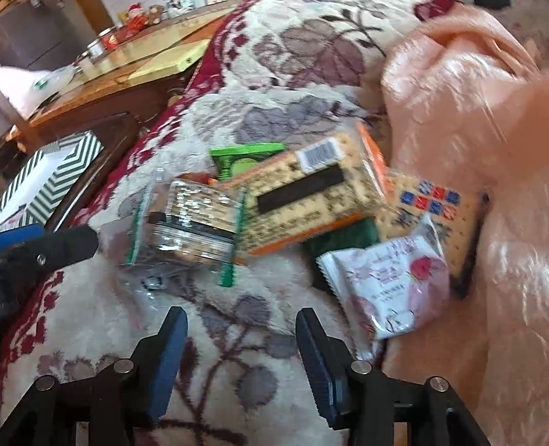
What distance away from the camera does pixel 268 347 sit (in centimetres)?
15.9

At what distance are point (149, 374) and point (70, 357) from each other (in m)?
0.173

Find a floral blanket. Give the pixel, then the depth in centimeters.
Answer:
(234, 404), 13.8 centimeters

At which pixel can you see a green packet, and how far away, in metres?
[243, 156], 0.217 metres

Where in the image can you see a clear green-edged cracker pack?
(190,230)

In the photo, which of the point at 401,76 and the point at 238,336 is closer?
the point at 238,336

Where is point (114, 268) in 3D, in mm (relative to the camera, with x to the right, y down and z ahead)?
(-137, 37, 206)

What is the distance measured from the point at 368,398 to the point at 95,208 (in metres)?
0.326

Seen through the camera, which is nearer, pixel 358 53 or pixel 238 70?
pixel 358 53

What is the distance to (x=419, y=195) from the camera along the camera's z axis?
16.7 cm

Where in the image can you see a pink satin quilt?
[489,136]

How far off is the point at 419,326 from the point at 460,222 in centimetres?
7.1

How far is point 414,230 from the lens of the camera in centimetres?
14.8

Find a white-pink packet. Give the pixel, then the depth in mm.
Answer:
(391,284), 140 mm

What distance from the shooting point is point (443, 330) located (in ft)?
0.441

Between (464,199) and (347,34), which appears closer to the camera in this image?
(464,199)

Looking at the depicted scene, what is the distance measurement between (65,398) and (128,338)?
12.9 centimetres

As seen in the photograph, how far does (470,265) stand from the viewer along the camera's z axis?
14.0cm

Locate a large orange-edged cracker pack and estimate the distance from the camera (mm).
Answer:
(315, 194), 165 mm

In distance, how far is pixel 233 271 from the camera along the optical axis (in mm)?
176

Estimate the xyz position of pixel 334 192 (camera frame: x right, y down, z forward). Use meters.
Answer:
(0.036, -0.018, 0.161)

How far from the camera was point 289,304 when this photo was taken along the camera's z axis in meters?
0.163

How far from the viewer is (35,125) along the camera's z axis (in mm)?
812
